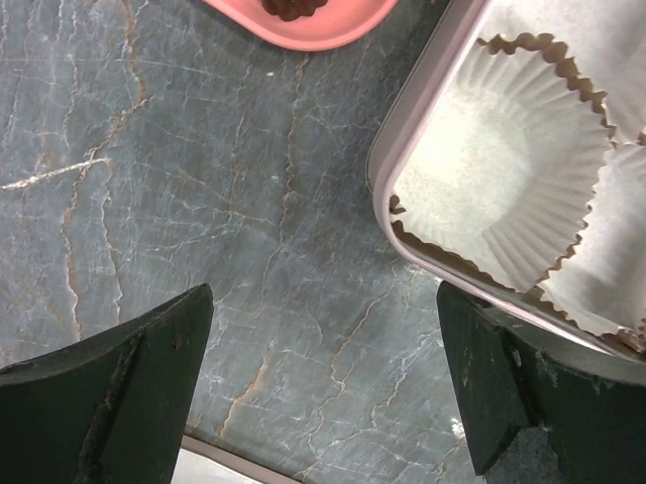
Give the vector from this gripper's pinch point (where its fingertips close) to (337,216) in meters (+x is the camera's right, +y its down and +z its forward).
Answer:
(0.005, -0.030, 0.019)

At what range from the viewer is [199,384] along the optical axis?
0.203 meters

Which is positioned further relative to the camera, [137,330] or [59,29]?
[59,29]

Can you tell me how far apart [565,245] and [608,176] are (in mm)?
42

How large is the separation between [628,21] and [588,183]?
2.11 inches

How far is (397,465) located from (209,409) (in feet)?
0.356

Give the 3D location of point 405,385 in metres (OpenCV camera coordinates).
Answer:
(0.039, 0.072, 0.200)

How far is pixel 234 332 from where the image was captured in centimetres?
19.0

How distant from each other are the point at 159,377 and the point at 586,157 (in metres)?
0.145

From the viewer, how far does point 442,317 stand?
14.3 cm

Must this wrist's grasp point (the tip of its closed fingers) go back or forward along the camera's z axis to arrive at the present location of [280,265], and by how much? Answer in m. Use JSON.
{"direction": "forward", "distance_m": 0.028}

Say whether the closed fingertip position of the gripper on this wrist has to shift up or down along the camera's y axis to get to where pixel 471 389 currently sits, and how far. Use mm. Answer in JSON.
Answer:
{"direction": "down", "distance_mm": 24}

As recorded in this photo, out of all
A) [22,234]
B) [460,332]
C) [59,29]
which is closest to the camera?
[460,332]

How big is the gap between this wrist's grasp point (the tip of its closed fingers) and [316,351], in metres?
0.056

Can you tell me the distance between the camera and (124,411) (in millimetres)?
86

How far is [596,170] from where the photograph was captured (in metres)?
0.125

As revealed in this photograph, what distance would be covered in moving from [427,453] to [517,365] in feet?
0.515

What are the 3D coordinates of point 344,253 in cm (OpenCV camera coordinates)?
(0.7, 0.4, 17.4)

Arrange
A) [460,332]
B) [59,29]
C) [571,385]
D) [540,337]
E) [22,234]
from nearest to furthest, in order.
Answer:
[571,385] < [540,337] < [460,332] < [59,29] < [22,234]

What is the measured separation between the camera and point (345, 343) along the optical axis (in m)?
0.191

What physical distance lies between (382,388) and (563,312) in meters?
0.098

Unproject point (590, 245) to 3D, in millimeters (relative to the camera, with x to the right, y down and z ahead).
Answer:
(108, 1, 161)

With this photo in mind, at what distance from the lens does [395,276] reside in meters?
0.178

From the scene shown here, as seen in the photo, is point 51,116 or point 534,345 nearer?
point 534,345

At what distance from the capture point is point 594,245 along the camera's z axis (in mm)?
161

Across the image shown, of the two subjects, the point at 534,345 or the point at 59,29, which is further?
the point at 59,29

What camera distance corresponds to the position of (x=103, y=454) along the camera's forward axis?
0.077 meters
